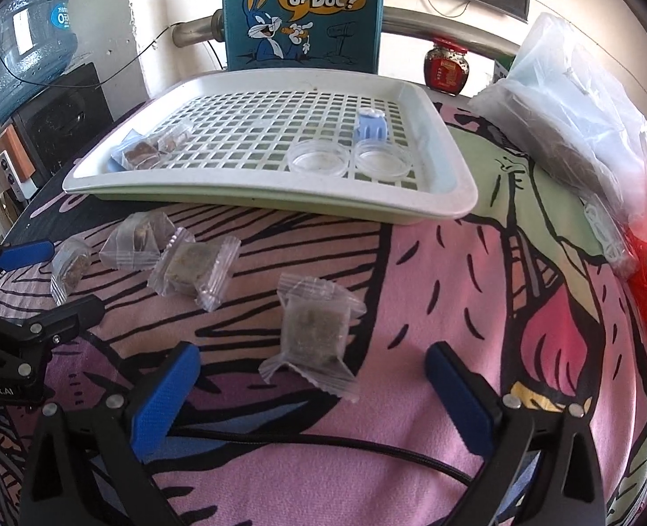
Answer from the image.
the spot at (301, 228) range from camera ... 16 centimetres.
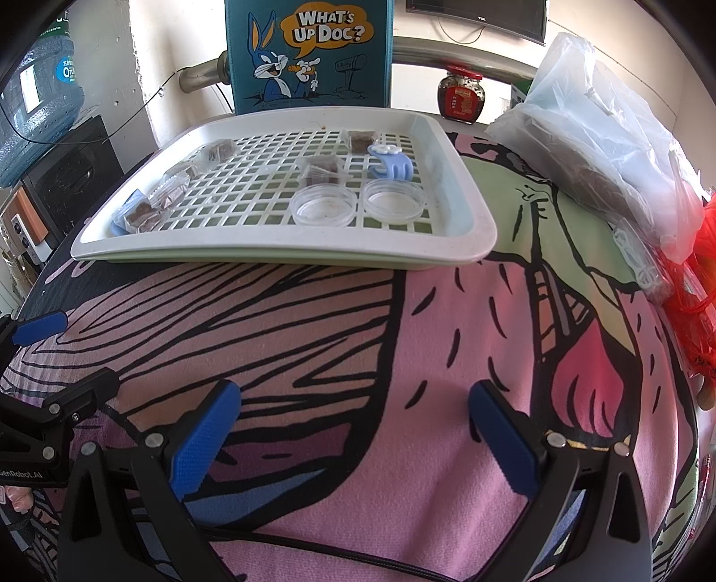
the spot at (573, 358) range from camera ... 12 centimetres.
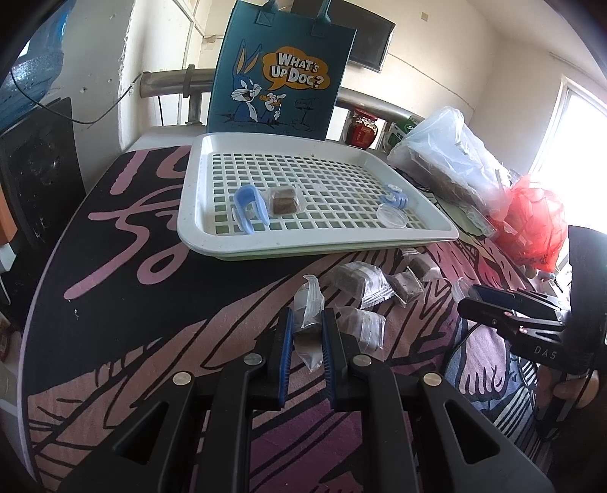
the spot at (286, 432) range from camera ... 10 centimetres.
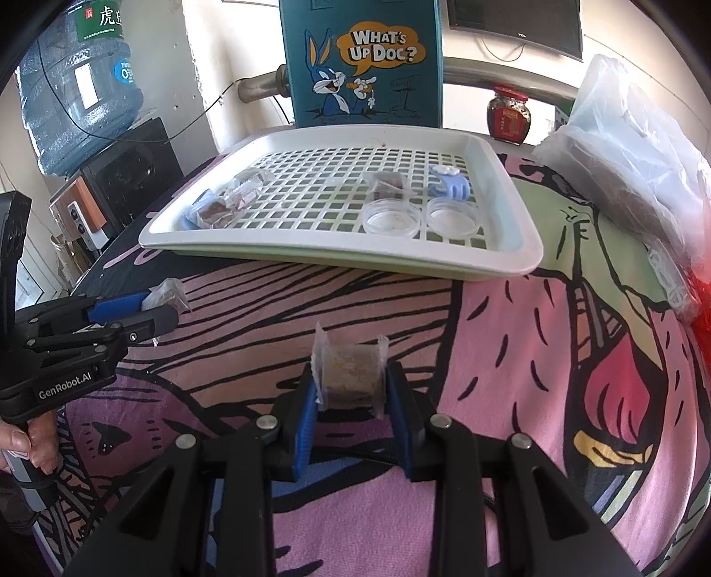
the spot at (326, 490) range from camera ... 10 centimetres.
